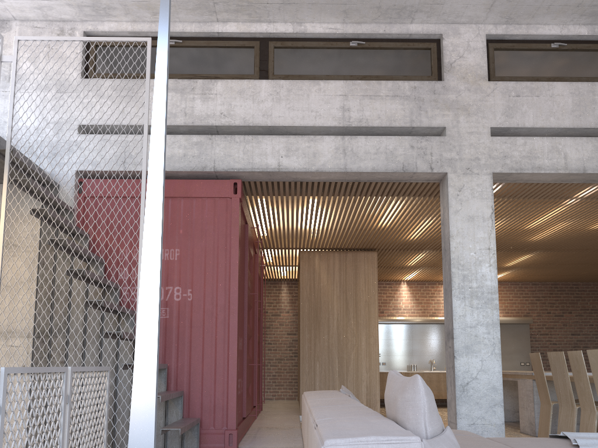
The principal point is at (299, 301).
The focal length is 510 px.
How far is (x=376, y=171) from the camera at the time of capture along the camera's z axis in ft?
19.6

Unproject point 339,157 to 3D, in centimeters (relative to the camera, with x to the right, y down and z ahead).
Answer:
(47, -167, 597)

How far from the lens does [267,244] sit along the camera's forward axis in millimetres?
10038

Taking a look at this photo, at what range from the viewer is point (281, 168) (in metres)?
5.95

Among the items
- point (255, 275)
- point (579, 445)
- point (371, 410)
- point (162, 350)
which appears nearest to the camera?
point (371, 410)

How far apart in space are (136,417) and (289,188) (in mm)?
5366

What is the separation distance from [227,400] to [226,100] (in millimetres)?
3498

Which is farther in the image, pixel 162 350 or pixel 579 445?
pixel 162 350

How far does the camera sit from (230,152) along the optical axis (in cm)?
597

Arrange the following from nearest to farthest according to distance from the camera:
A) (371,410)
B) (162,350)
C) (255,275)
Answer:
1. (371,410)
2. (162,350)
3. (255,275)

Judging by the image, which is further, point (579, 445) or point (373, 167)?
point (373, 167)

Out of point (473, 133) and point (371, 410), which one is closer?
point (371, 410)

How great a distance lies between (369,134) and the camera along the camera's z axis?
6235 millimetres

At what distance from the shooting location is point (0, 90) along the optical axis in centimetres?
603

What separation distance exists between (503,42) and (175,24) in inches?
157

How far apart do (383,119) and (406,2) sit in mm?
1296

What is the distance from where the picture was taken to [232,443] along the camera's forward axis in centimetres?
566

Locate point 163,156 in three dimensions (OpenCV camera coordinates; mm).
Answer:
(-523, -560, 1974)

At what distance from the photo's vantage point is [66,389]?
373 centimetres

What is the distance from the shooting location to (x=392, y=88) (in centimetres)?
609

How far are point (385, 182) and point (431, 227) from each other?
2.32 meters

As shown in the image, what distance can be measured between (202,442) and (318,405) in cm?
312

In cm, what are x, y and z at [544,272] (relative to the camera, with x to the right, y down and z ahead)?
(593, -70, 1236)
